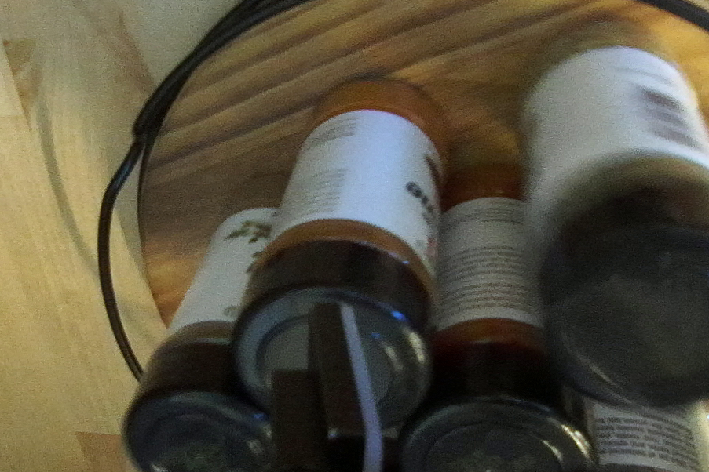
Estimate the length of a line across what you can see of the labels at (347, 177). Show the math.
Actual size ~ 3.9 cm
Edge pixels: (295, 165), (438, 198)
Apparent size = sqrt((438 - 295)**2 + (198 - 165)**2) = 147 px
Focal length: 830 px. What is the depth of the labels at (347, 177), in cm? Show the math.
Distance from the camera = focal length * actual size / apparent size = 830 * 3.9 / 147 = 22.0 cm
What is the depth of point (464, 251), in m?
0.219
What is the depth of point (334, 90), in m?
0.254
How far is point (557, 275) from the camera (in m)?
0.166
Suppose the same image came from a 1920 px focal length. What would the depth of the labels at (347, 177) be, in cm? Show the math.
Distance from the camera = focal length * actual size / apparent size = 1920 * 3.9 / 147 = 50.9 cm
